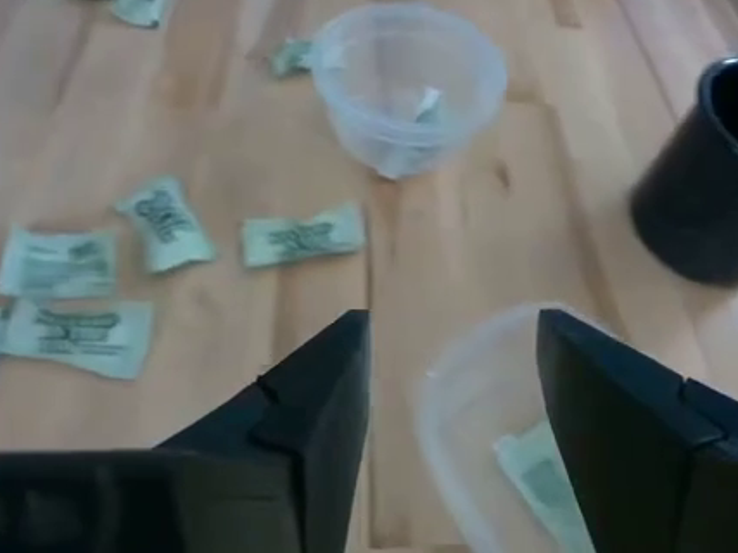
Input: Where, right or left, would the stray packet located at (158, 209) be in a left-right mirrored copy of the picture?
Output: right
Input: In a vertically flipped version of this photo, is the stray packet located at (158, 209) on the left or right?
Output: left
